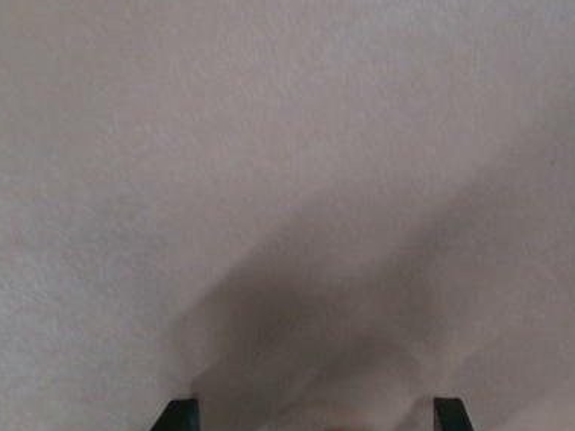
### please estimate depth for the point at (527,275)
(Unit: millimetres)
Its depth is about 150 millimetres.

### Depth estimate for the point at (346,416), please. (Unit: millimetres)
It's about 160 millimetres away.

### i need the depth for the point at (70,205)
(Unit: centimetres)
15.6 centimetres from the camera.

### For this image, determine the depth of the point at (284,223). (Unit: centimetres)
Roughly 15.3 centimetres.

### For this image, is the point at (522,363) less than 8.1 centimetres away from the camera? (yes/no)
No

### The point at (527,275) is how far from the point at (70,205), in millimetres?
120 millimetres or so.

